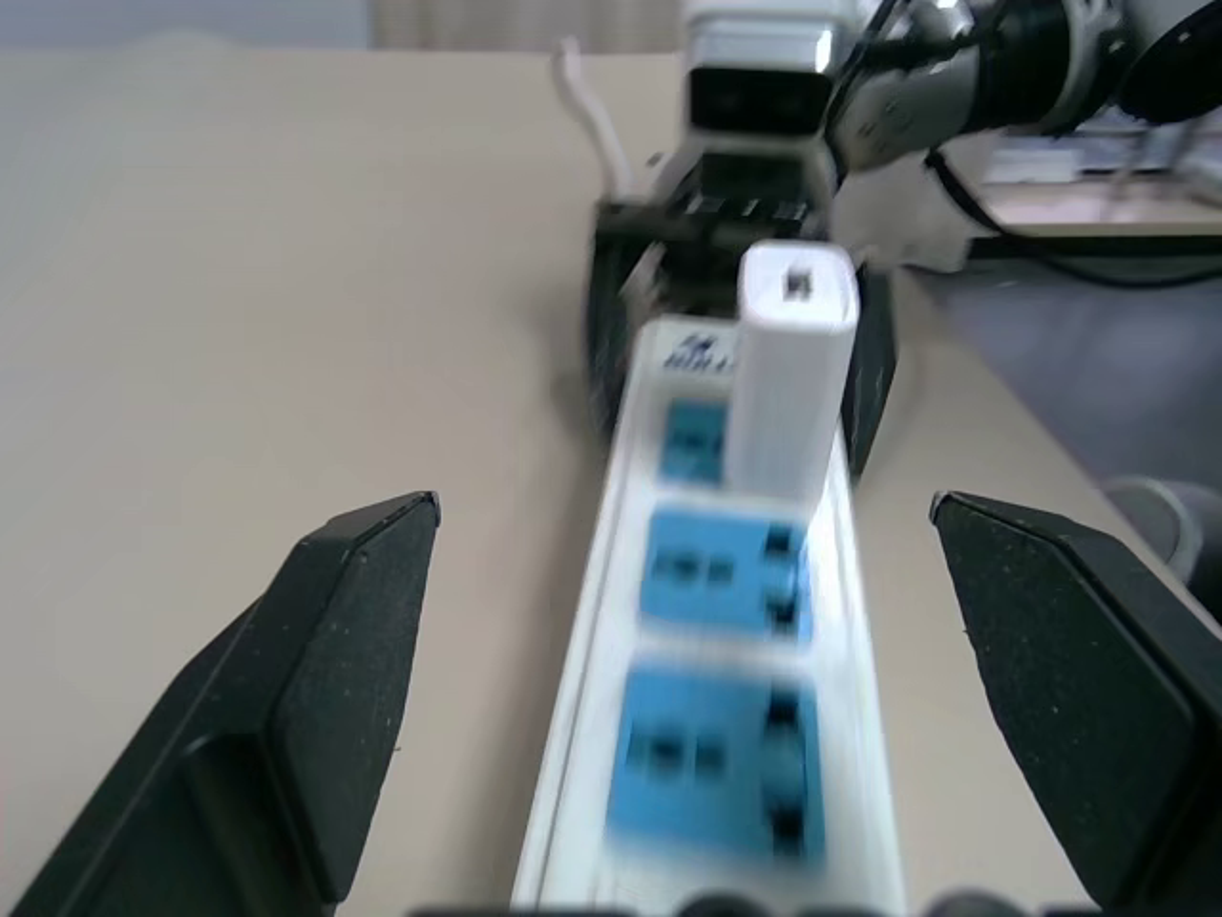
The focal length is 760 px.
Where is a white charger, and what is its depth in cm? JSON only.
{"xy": [799, 306], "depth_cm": 14.4}
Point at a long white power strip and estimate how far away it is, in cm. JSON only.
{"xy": [673, 801], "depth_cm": 12.0}
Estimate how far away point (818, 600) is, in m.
0.150
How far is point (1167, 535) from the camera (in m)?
0.320
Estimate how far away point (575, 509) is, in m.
0.225
